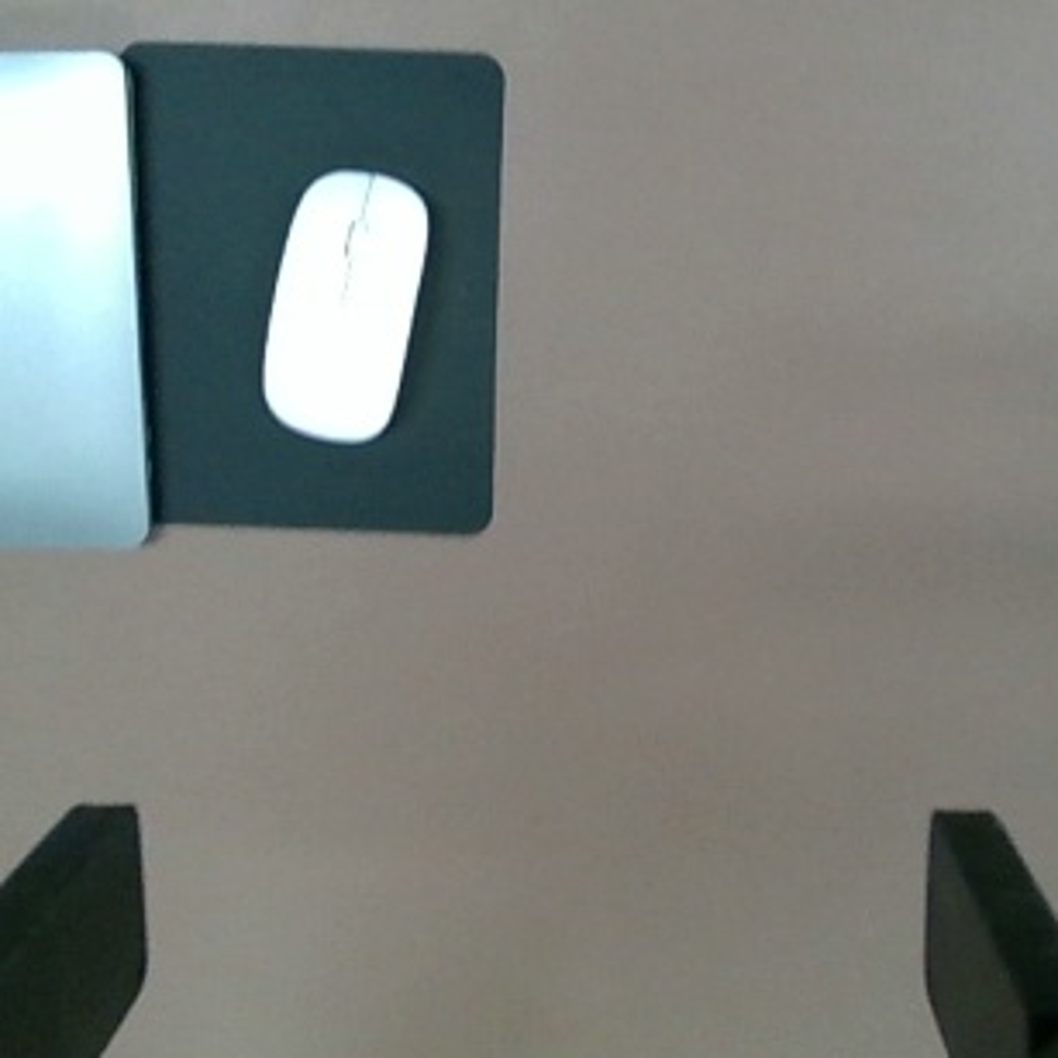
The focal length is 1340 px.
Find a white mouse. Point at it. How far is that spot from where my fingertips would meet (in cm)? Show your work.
Where the fingertips would meet: at (533, 878), depth ~ 16.4 cm
White mouse: at (349, 273), depth ~ 55.8 cm
Forward = object depth - fingertip depth = 55.8 - 16.4 = 39.4 cm
Right of the fingertips ~ -10.1 cm
Down from the fingertips ~ -10.4 cm
Distance = sqrt(forward**2 + right**2 + down**2) = sqrt(39.4**2 + (-10.1)**2 + (-10.4)**2) = 42.0 cm
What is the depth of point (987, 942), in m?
0.12
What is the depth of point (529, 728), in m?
0.60
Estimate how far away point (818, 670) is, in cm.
60.0
